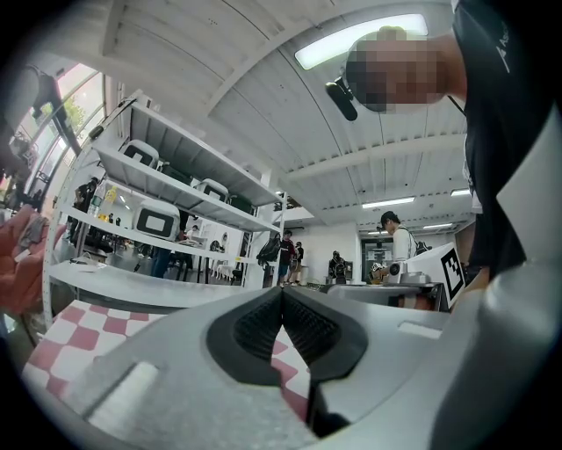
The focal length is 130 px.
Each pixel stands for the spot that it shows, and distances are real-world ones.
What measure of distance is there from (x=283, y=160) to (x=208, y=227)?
14.475 feet

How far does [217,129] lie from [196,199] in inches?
54.46

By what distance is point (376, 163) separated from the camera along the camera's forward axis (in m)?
2.189

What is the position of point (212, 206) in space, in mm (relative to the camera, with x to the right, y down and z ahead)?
(-649, -161, 1160)

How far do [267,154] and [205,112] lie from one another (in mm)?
1347

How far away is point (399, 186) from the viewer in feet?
8.588

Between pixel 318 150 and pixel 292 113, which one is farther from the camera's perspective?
pixel 318 150

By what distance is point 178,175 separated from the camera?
97.4 centimetres

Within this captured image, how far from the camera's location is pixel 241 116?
1700mm

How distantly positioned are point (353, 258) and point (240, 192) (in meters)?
4.598

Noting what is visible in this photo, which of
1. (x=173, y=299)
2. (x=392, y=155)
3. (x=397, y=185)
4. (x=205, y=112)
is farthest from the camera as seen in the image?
(x=397, y=185)

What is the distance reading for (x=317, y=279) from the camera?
4759 mm

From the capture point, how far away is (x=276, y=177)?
8.431 feet

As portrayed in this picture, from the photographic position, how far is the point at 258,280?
6.447 feet

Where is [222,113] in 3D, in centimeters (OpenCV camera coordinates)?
(-91.6, -171.8, 163.1)

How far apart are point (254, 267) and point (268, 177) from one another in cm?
164.5

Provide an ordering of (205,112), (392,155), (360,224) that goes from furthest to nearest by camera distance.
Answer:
(360,224)
(392,155)
(205,112)

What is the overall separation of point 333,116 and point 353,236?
14.341 ft

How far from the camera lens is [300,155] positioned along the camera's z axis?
2415 mm

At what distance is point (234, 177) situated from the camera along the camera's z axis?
4.795 ft

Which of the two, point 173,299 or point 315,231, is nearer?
point 173,299

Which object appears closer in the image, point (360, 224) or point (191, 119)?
point (191, 119)

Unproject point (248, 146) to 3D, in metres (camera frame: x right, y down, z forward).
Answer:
(-0.589, -1.376, 2.143)
